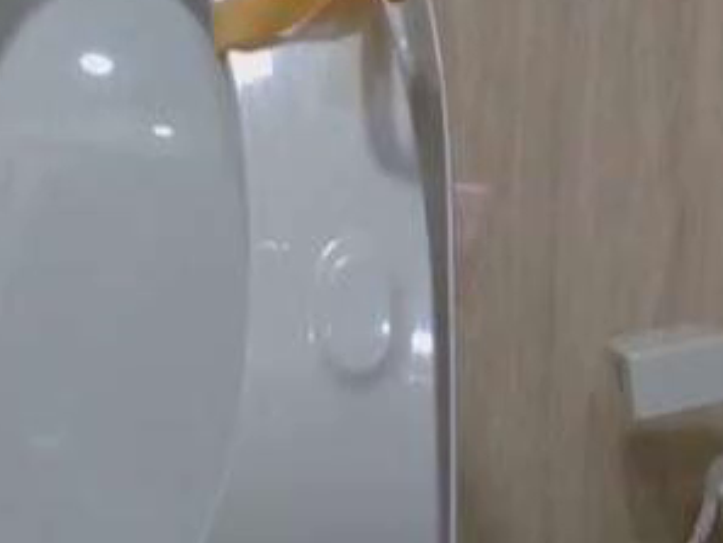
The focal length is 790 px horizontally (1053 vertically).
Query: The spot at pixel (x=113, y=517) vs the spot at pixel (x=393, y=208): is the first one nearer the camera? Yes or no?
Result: no
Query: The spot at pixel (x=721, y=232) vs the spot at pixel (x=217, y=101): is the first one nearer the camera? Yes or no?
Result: no
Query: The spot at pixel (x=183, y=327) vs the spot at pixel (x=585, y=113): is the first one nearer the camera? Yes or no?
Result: yes
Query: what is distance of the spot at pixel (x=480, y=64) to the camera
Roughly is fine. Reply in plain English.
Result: Depth: 64 cm.
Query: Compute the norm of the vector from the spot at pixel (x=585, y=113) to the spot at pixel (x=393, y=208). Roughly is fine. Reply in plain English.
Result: approx 36 cm
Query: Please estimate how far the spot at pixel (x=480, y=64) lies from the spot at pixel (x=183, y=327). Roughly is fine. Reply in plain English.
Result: The distance is about 33 cm.
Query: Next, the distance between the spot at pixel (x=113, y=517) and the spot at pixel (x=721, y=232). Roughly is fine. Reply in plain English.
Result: ~51 cm
